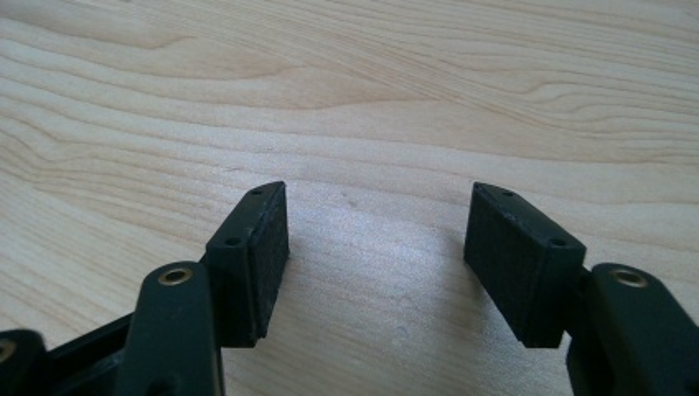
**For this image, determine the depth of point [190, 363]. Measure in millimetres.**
47 mm.

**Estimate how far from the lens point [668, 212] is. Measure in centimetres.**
11.7 cm.

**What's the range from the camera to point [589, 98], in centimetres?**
14.1 cm.

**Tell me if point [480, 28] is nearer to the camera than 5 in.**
No.

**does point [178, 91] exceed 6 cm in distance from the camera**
Yes.

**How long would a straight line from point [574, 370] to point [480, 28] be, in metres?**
0.145 m.

